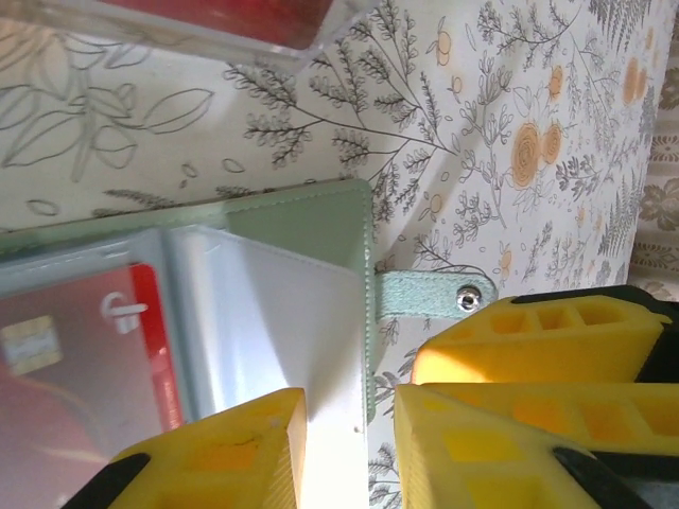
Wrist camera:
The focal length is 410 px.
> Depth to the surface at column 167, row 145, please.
Close to 106 mm.
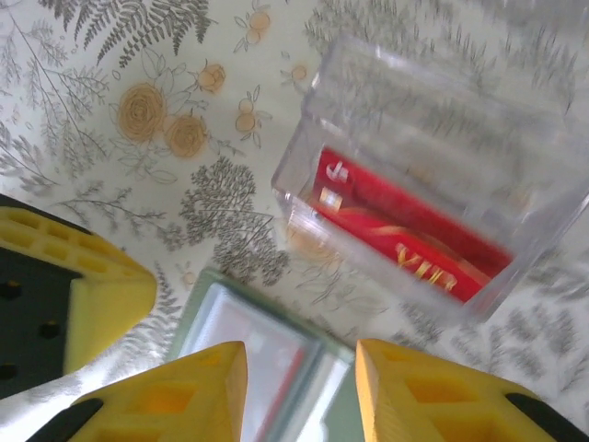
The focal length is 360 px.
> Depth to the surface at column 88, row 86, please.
Close to 257 mm.
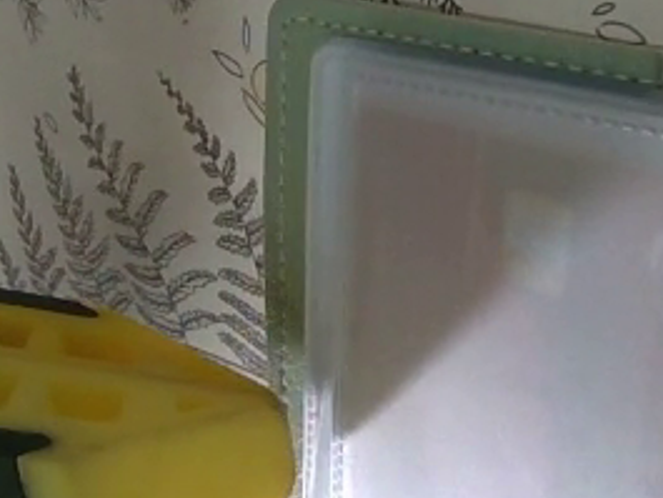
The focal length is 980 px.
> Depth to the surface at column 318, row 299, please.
Close to 139 mm.
